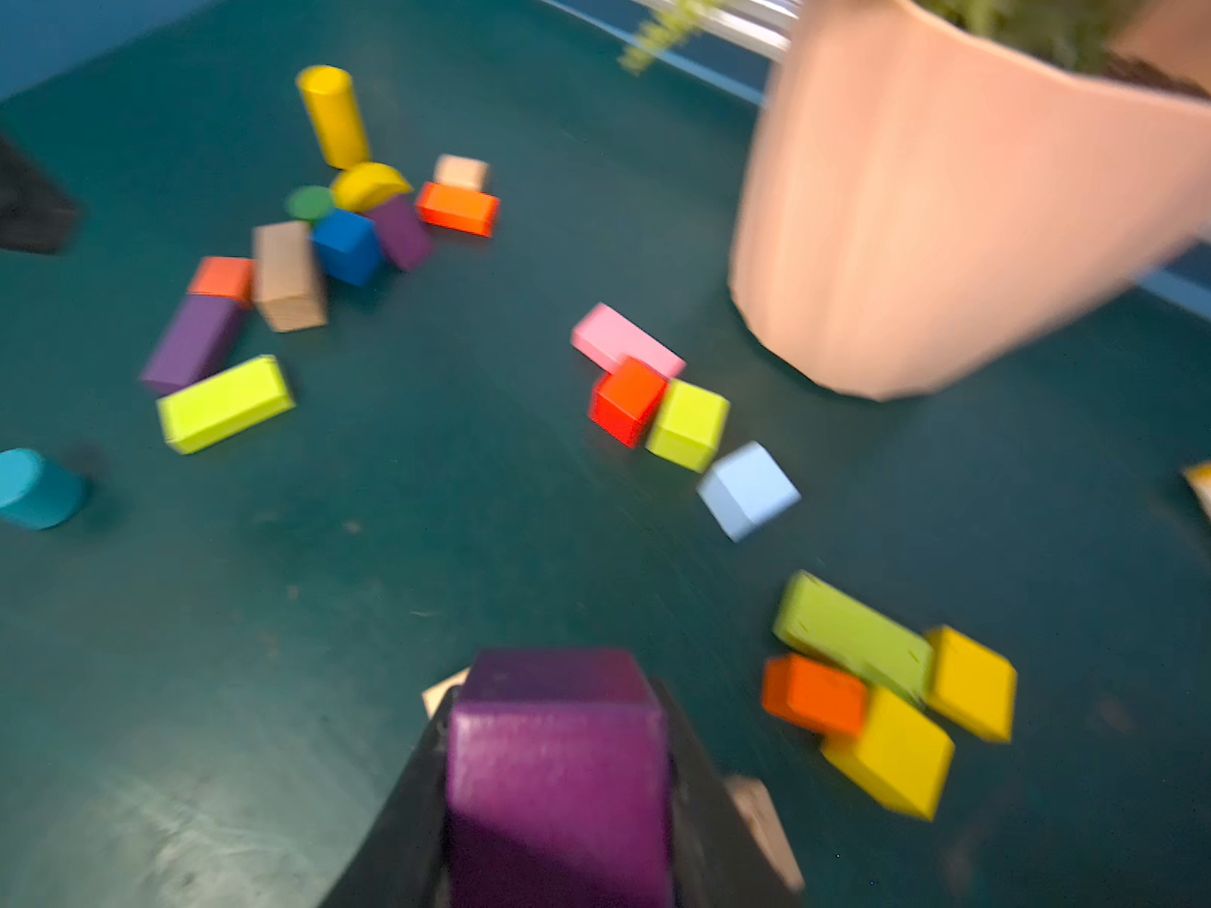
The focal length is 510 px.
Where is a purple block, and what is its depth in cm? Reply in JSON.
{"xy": [561, 729], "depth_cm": 6.9}
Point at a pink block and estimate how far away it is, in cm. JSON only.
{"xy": [606, 335], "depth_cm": 31.7}
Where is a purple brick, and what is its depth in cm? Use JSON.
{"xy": [394, 219], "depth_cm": 34.6}
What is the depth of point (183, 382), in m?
0.30
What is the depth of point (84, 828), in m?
0.21
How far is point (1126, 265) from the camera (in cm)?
19.8
